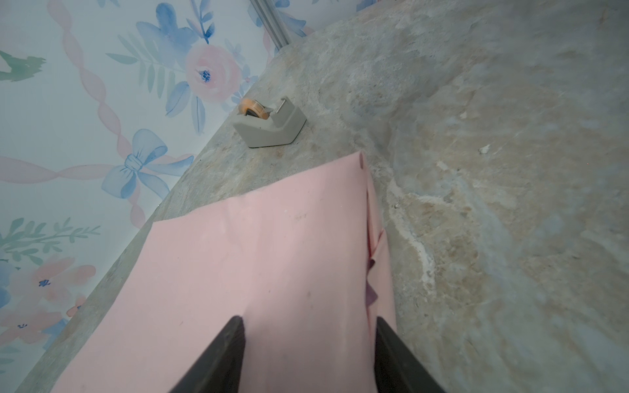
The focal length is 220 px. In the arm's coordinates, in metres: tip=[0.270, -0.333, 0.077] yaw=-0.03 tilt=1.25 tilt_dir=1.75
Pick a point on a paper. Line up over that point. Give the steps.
Paper: pixel (238, 265)
Spot straight below the gripper: (307, 328)
Offset right in the image ≈ -0.039 m
Offset up in the image ≈ 0.033 m
Image right, in the arm's axes = (cos(yaw), sin(yaw)) = (cos(-0.03), sin(-0.03)) = (1.000, -0.030)
Image up, in the arm's axes = (-sin(yaw), cos(yaw)) = (0.030, 1.000)
Move = offset right × image right + offset up × image up = -0.039 × (1.000, -0.030) + 0.033 × (0.030, 1.000) = (-0.038, 0.034) m
Target = tip + move = (0.270, -0.333) + (-0.038, 0.034) = (0.232, -0.299) m
Length of the move = √((-0.038)² + 0.034²) = 0.051 m
Lined up before moving (within 0.02 m)? 0.051 ≥ 0.02, so no
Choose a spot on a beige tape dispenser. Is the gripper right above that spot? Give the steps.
Beige tape dispenser: pixel (269, 123)
Spot straight below the gripper: (307, 328)
Offset right in the image ≈ -0.082 m
Offset up in the image ≈ 0.269 m
Image right, in the arm's axes = (cos(yaw), sin(yaw)) = (cos(-0.03), sin(-0.03)) = (1.000, -0.030)
Image up, in the arm's axes = (-sin(yaw), cos(yaw)) = (0.030, 1.000)
Move = offset right × image right + offset up × image up = -0.082 × (1.000, -0.030) + 0.269 × (0.030, 1.000) = (-0.074, 0.271) m
Target = tip + move = (0.270, -0.333) + (-0.074, 0.271) = (0.196, -0.062) m
Length of the move = √((-0.074)² + 0.271²) = 0.281 m
Lined up (within 0.02 m)? 0.281 ≥ 0.02, so no
